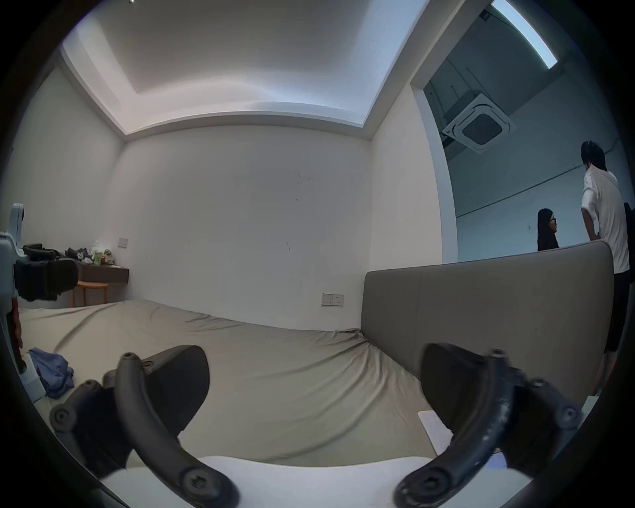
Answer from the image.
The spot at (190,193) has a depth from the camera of 139.6 cm.
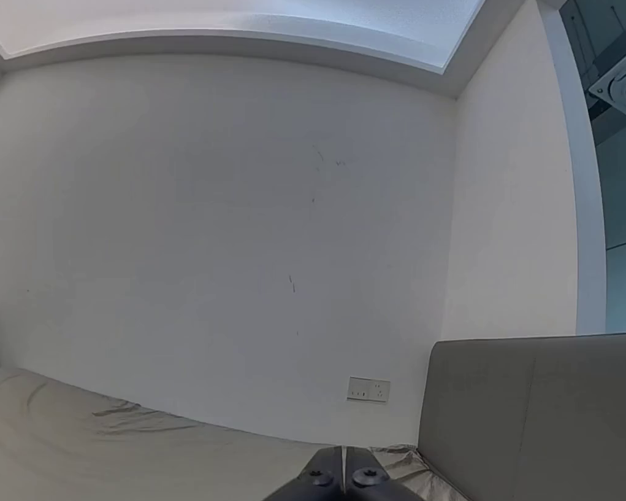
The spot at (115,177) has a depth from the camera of 156.7 cm.
